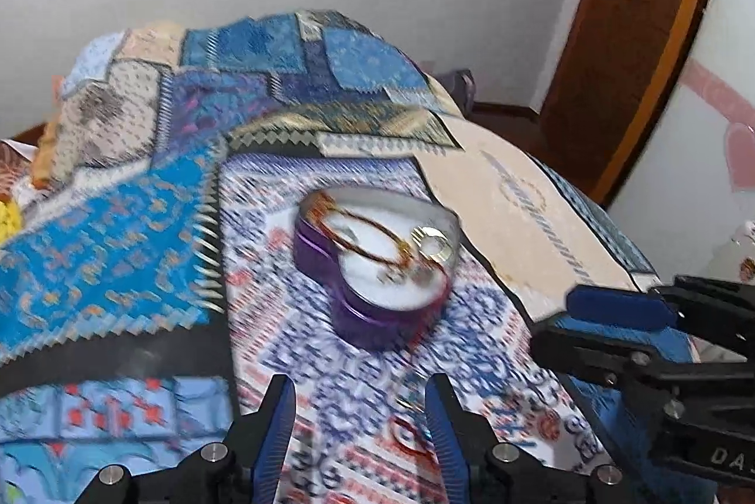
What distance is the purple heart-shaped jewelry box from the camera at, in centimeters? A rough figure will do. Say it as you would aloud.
Eighteen centimetres.
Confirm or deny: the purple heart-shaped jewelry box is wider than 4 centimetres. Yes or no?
Yes.
